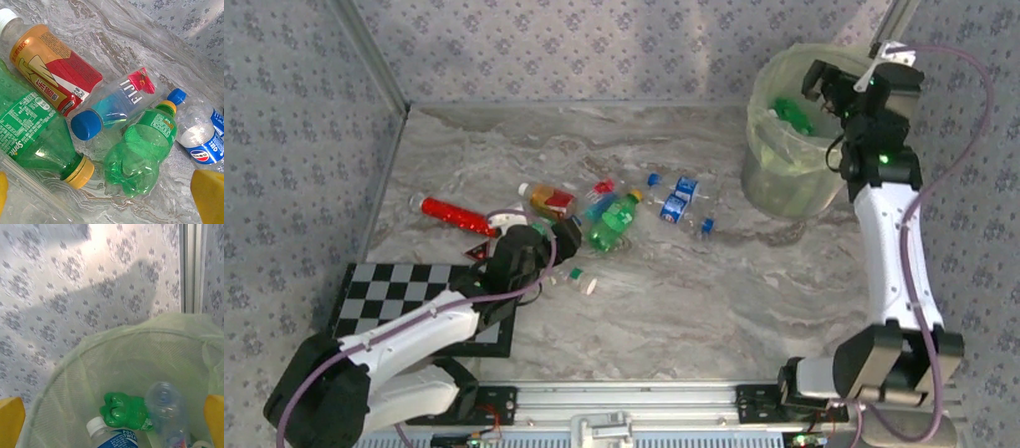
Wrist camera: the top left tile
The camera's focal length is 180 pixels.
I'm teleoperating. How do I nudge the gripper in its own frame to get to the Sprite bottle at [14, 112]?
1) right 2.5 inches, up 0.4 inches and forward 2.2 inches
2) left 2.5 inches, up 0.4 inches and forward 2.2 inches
2
